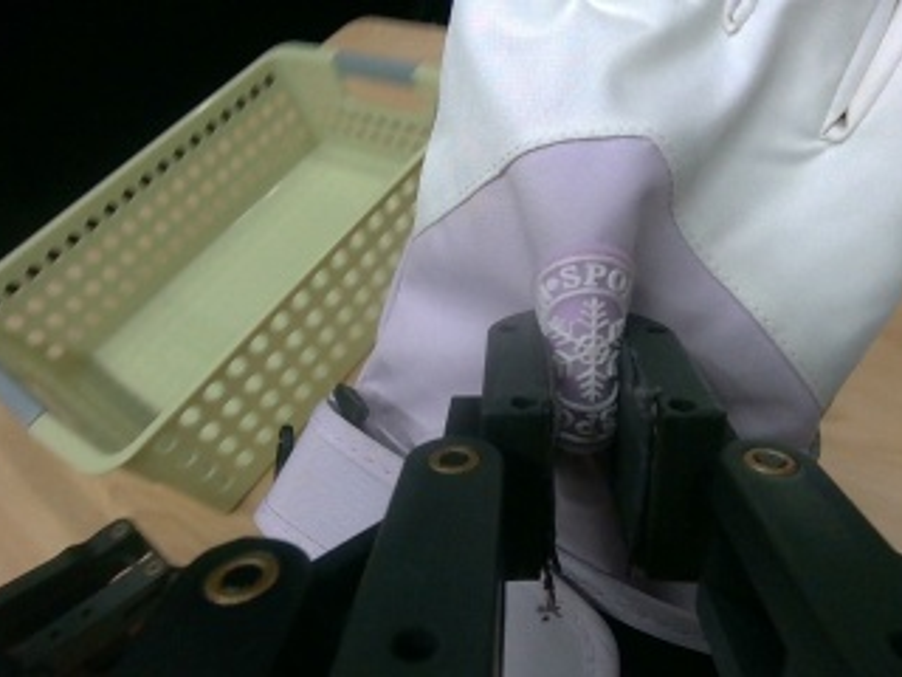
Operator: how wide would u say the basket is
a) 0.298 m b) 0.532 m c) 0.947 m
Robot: a)
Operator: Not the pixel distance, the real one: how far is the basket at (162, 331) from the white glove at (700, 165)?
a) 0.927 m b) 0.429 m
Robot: b)
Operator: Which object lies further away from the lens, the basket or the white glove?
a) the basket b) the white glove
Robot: a)
